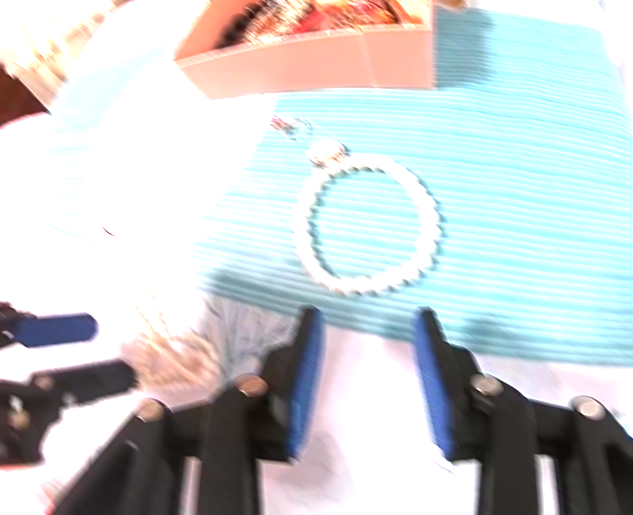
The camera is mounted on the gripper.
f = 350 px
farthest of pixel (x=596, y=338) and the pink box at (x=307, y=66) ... the pink box at (x=307, y=66)
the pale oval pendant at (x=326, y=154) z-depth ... 18.4cm
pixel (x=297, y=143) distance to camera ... 19.8cm
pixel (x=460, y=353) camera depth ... 9.2cm
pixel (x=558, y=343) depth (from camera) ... 12.6cm
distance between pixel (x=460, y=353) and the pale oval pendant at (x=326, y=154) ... 12.9cm
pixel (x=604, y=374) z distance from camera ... 11.3cm
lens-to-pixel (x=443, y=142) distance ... 16.9cm
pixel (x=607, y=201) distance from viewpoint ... 13.0cm
